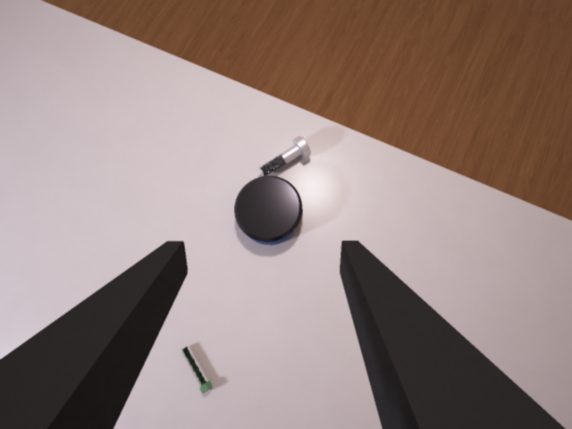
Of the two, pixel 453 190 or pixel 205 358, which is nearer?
pixel 205 358

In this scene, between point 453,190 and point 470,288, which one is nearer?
point 470,288

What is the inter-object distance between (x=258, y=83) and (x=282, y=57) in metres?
0.15

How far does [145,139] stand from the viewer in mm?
462

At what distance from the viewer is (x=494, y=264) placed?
15.38 inches

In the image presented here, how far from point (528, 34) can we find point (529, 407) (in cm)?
163.8

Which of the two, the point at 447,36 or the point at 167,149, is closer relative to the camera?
the point at 167,149

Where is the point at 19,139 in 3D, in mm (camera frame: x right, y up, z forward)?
(-398, 111, 475)

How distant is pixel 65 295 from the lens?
41.5cm

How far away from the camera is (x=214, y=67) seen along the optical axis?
128.6 cm

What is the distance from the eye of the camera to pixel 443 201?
413 millimetres

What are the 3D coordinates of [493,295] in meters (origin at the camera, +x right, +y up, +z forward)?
(0.249, -0.097, 0.382)

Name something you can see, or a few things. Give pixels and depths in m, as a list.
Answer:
- bolt [287, 155]: 0.417 m
- can [269, 210]: 0.389 m

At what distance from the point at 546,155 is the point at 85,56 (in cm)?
137.0

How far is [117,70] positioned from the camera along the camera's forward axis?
19.44 inches

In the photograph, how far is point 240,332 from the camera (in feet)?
1.28

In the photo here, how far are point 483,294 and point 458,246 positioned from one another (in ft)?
0.20

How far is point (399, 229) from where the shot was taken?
40.8 cm
